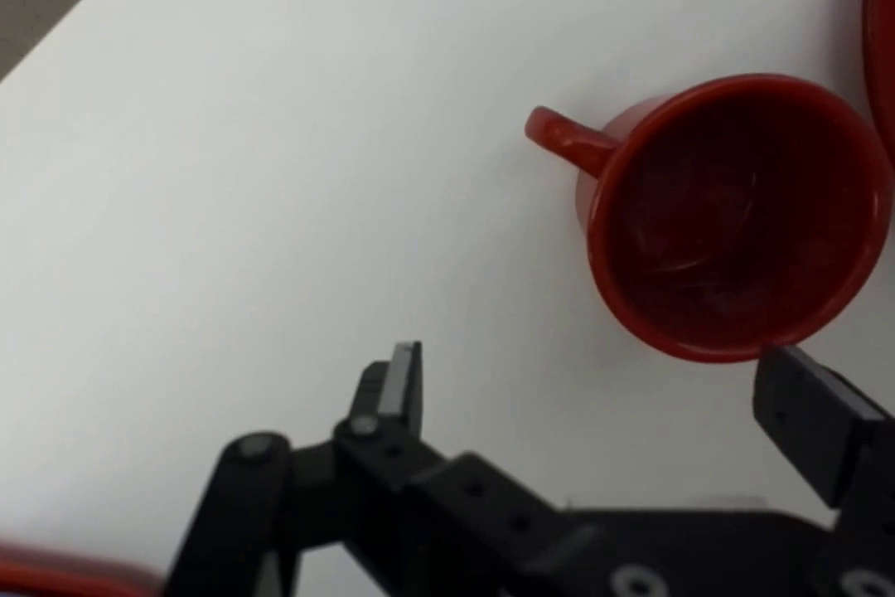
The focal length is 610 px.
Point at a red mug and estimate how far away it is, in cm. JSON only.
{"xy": [733, 183], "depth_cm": 26.4}
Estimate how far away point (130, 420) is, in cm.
32.2
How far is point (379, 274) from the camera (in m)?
0.291
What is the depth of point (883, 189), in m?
0.175
